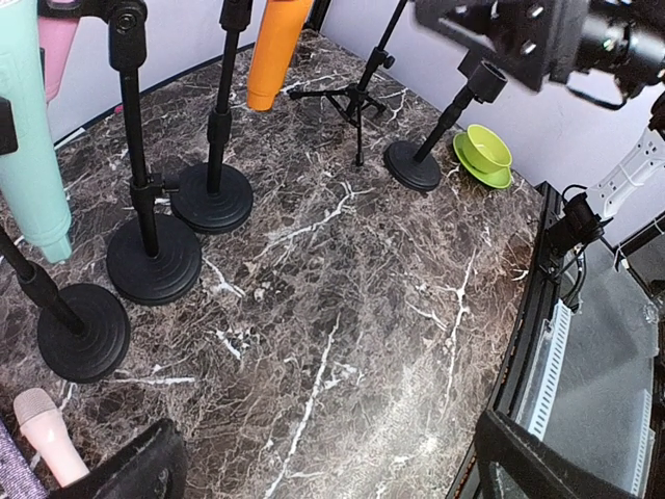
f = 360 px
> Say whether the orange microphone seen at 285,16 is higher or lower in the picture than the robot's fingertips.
higher
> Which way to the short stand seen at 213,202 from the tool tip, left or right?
left
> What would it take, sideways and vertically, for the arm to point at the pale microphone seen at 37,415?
left 10.3 inches; down 5.5 inches
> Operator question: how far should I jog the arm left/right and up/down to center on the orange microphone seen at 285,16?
left 1.3 inches; up 6.1 inches
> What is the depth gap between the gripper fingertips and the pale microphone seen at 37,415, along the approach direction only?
about 3.2 inches
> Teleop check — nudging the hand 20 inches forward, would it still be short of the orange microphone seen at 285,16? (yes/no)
no
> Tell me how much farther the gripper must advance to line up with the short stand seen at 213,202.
about 13.7 inches
